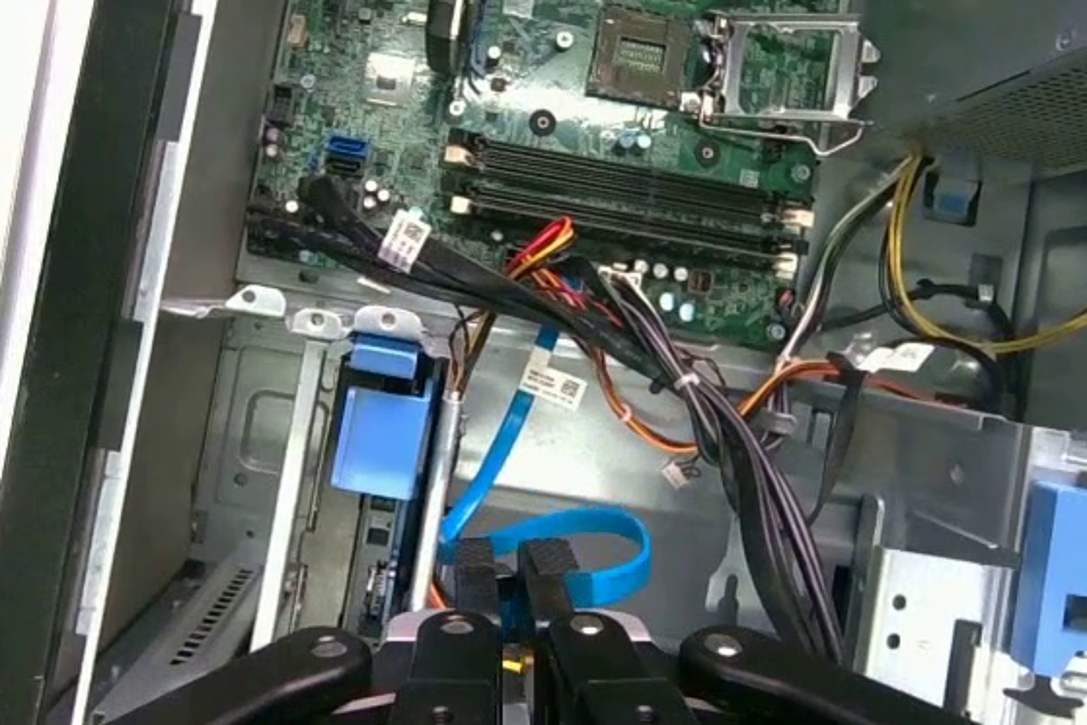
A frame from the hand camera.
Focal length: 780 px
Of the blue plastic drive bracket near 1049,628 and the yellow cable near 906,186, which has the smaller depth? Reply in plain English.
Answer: In this photo, of the blue plastic drive bracket near 1049,628 and the yellow cable near 906,186, the one closer to the camera is the blue plastic drive bracket.
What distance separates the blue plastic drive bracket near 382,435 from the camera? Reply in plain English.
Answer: The photo places the blue plastic drive bracket near 382,435 at a depth of 0.198 m.
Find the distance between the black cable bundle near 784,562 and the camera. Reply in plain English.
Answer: The z-distance from the camera to the black cable bundle near 784,562 is 0.235 m.
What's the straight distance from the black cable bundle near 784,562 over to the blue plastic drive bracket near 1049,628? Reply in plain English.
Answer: The vector from the black cable bundle near 784,562 to the blue plastic drive bracket near 1049,628 has a length of 0.066 m.
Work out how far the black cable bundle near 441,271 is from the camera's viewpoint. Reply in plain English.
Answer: The distance from the camera to the black cable bundle near 441,271 is 0.268 m.
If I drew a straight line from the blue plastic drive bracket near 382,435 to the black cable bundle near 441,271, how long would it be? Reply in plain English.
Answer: distance from the blue plastic drive bracket near 382,435 to the black cable bundle near 441,271 is roughly 0.082 m
